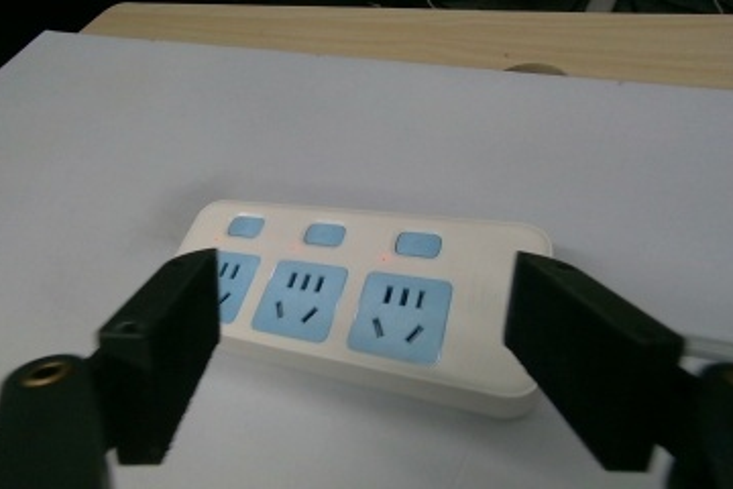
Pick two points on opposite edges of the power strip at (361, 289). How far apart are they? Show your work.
True size ≈ 7.2 cm
Edges: (352, 382), (369, 213)
Size in pixels = √((369 − 352)² + (382 − 213)²) = 170 px
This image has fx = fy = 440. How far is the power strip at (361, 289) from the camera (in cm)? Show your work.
Distance from the camera = focal length × true size / size in pixels = 440 × 7.2 / 170 = 18.6 cm
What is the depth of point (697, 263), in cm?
17.3
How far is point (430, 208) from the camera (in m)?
0.22
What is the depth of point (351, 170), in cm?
25.4
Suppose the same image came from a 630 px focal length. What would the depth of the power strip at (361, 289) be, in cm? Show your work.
Distance from the camera = focal length × true size / size in pixels = 630 × 7.2 / 170 = 26.7 cm
